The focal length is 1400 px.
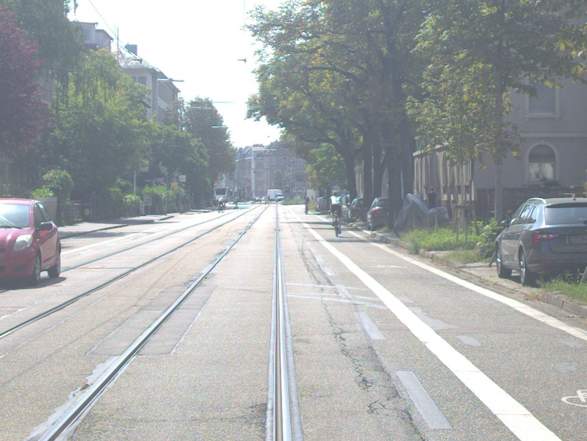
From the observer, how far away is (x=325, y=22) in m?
55.9

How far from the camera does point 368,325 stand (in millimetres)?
16359

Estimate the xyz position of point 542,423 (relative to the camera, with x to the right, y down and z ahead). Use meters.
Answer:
(1.67, 1.35, 9.39)

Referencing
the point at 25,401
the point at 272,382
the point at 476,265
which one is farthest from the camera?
the point at 476,265

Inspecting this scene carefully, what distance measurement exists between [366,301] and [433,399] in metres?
10.1

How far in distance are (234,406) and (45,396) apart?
150 cm

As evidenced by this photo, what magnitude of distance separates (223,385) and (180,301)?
30.9ft

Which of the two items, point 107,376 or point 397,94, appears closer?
point 107,376

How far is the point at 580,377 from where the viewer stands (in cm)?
1183

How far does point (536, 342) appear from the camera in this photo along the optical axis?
48.4 ft

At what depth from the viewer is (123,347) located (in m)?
14.1

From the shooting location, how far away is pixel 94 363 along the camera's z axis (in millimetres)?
12770

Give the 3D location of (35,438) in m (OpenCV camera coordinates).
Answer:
(-1.61, 1.35, 8.78)

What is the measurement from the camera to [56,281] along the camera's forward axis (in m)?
25.1

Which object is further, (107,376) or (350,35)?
(350,35)

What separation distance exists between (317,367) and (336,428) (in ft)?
11.2

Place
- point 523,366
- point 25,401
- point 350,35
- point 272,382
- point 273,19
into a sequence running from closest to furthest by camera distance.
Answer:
point 25,401, point 272,382, point 523,366, point 350,35, point 273,19

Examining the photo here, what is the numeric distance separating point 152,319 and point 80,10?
49026 mm

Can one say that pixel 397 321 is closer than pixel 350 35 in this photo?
Yes

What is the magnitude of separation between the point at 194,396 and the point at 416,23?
1671 inches

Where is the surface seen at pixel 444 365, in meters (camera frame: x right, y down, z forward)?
(1.36, 1.30, 12.60)

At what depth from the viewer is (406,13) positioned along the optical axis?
173 feet

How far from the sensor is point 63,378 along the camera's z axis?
1170 cm
